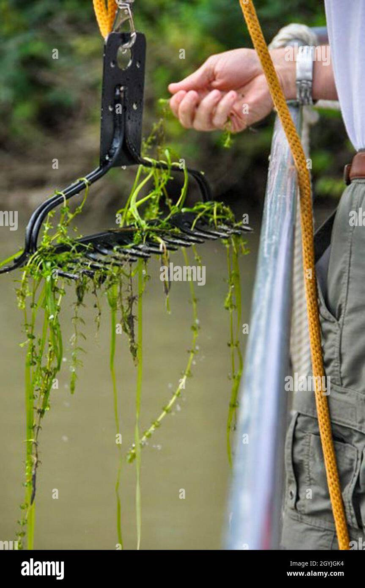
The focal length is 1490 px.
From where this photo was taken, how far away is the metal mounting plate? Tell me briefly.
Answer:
1.63 meters from the camera.
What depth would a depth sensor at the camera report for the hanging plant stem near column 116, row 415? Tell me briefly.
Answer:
Approximately 1.77 meters.
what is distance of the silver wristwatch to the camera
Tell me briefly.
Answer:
Somewhere near 1.83 meters.
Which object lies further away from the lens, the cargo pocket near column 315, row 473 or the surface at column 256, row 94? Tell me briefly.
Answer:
Probably the surface at column 256, row 94.
